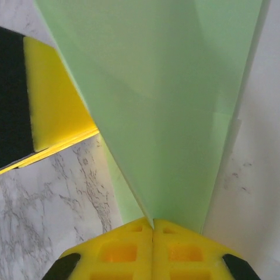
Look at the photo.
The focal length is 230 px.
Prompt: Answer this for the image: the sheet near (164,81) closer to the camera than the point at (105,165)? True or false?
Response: True.

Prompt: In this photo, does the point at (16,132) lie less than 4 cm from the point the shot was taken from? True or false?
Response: False.

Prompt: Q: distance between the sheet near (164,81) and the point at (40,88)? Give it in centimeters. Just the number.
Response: 4.7

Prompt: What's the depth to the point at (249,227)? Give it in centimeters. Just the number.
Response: 7.1

